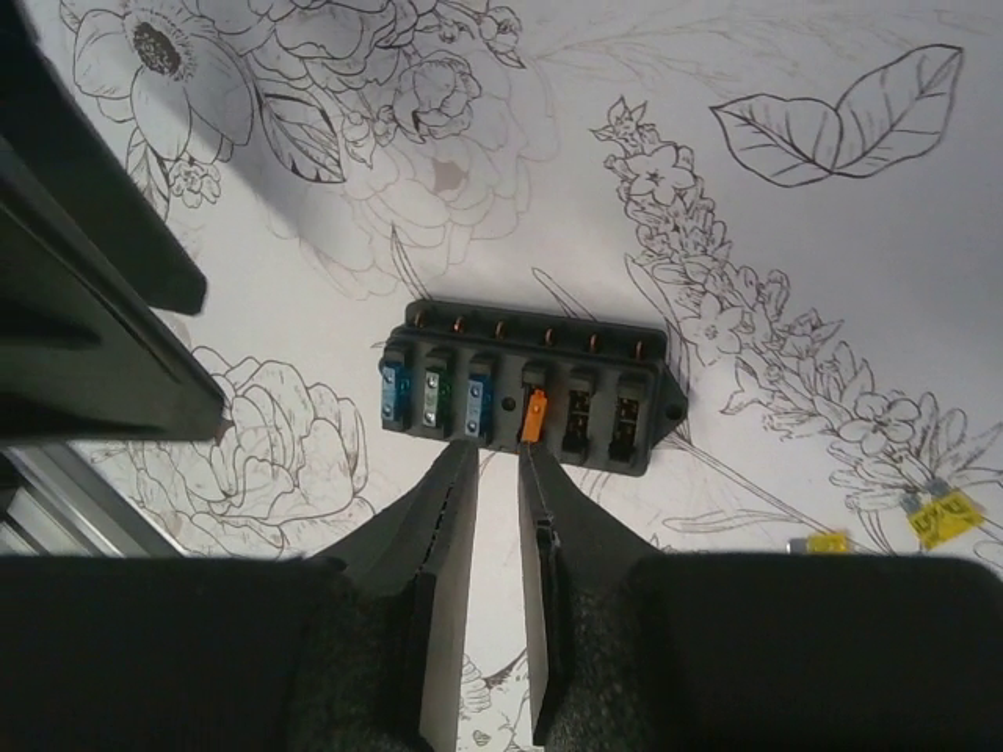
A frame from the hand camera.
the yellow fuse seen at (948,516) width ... 13 mm
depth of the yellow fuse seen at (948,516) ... 198 mm
